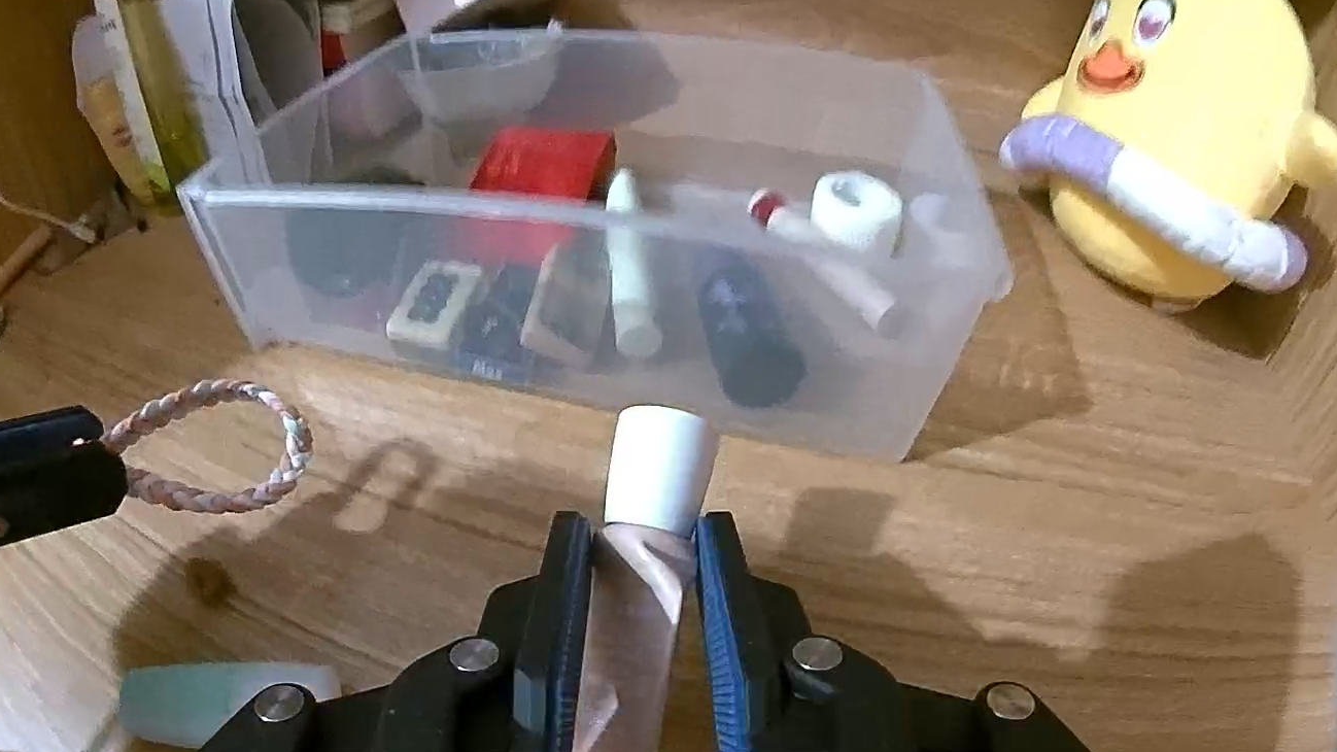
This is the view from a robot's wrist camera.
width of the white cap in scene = 1.9 cm
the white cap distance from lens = 11.6 cm
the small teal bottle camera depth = 11.6 cm
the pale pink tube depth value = 9.2 cm
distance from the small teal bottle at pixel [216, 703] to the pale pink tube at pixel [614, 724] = 10.5 cm
